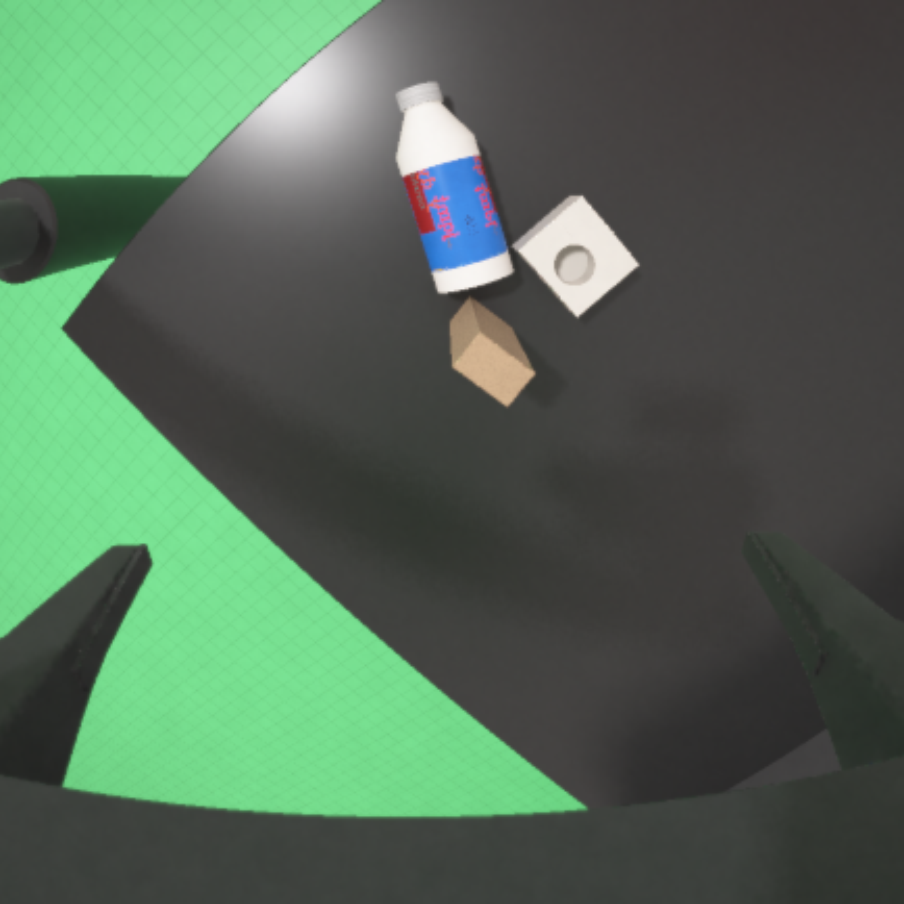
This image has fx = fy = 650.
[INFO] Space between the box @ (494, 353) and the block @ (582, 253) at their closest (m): 0.042
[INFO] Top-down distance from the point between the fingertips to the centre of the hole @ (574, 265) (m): 0.090
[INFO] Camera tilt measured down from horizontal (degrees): 68
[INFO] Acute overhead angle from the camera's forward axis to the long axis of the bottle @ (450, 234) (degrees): 14
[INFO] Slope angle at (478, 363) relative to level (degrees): 0
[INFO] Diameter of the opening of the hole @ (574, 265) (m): 0.029
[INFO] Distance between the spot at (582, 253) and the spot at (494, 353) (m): 0.146
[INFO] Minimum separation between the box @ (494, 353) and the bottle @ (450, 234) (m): 0.014
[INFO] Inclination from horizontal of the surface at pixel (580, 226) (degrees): 0
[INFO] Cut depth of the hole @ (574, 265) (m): 0.025
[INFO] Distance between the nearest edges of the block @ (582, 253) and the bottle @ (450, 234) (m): 0.005
